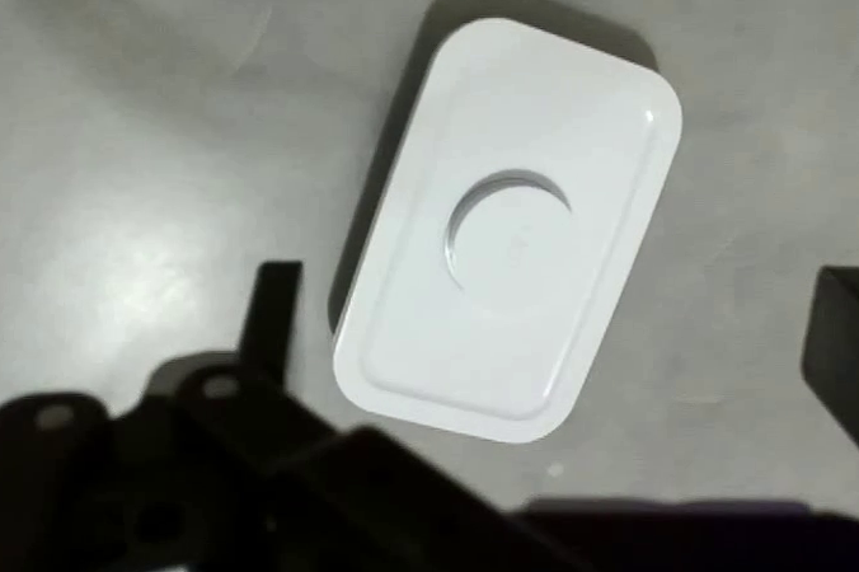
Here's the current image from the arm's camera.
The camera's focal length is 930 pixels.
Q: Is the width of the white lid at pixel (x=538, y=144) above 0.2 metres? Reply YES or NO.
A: NO
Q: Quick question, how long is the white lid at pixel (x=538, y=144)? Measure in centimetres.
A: 16.0 centimetres
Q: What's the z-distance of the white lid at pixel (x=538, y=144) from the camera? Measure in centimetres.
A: 35.5 centimetres
